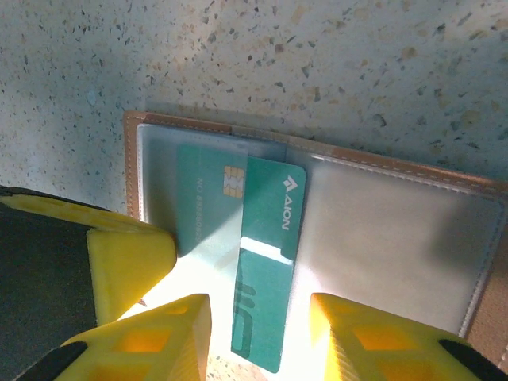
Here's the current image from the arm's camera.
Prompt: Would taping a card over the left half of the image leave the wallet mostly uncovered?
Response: yes

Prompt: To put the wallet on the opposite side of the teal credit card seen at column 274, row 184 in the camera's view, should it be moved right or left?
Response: left

